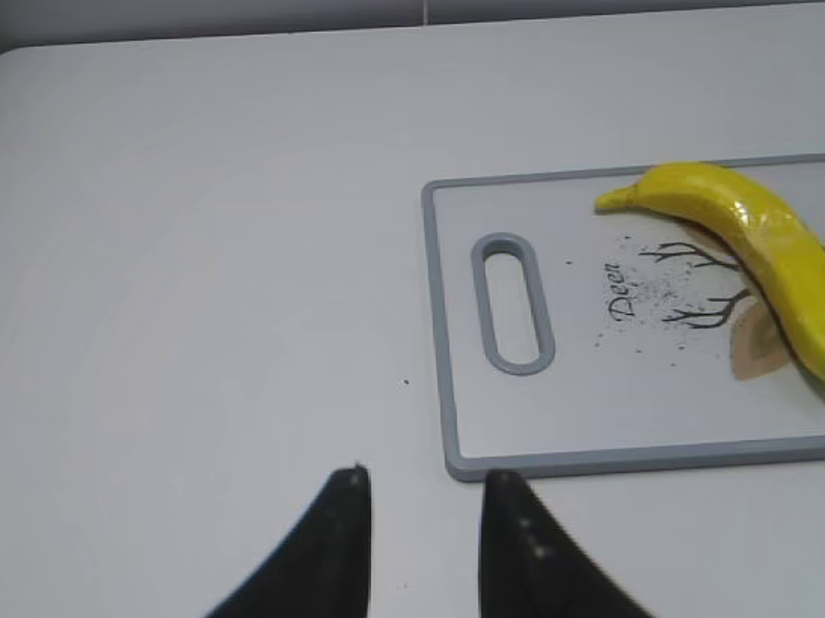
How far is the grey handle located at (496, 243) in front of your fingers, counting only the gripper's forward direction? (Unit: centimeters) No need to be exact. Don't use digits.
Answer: thirty-five centimetres
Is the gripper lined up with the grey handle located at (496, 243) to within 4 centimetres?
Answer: nope
